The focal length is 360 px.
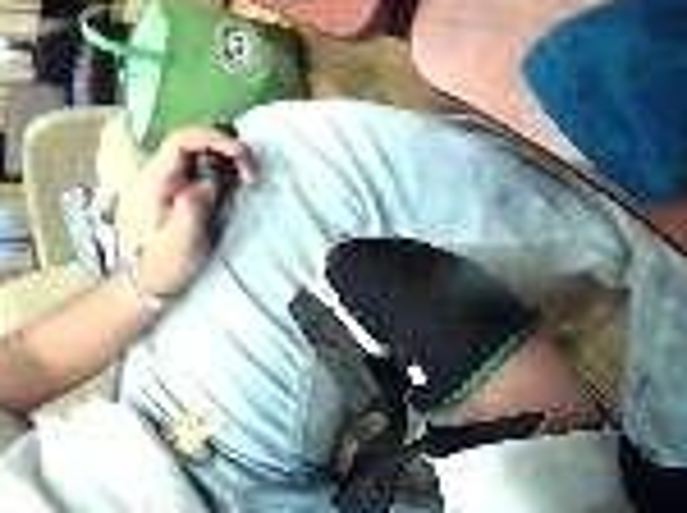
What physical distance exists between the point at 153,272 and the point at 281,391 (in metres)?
0.157

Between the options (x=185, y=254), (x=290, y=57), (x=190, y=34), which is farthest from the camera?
(x=290, y=57)

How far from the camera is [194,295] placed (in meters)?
0.333

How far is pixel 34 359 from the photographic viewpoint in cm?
31.5

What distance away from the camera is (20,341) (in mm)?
315

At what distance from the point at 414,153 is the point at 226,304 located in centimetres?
20.9

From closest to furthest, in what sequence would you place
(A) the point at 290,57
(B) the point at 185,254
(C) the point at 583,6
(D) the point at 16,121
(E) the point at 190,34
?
(C) the point at 583,6
(B) the point at 185,254
(E) the point at 190,34
(A) the point at 290,57
(D) the point at 16,121

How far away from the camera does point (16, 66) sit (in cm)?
187.3

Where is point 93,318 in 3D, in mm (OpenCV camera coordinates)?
(-247, 83, 322)

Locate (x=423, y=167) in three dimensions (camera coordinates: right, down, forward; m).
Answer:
(0.067, -0.070, 0.287)

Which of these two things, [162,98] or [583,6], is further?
[162,98]

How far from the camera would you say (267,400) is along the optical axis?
335 mm

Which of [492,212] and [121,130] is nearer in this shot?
[492,212]

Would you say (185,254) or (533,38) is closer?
(533,38)

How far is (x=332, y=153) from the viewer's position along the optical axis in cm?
28.1

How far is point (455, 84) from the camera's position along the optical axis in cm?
18.5

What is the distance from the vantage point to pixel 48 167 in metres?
0.762

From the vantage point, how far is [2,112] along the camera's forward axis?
6.712 feet

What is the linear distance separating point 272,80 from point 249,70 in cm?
6.8

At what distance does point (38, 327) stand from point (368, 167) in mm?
394

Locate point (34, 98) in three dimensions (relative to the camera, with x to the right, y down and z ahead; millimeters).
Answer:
(-1634, -709, 1293)

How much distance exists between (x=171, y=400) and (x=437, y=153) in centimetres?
35.5

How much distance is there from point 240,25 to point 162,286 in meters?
0.613
